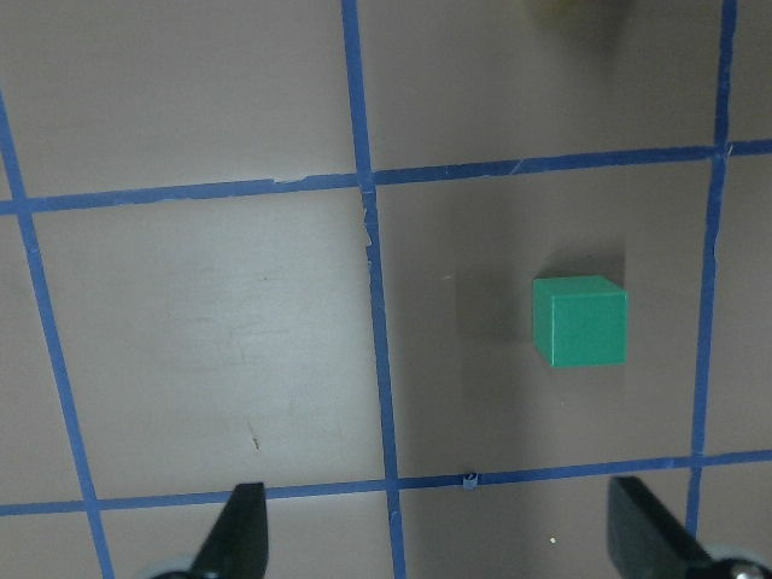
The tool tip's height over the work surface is 0.25 metres.
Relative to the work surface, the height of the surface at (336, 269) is 0.00 metres.
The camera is 0.39 metres above the work surface.
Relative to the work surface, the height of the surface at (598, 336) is 0.05 metres.
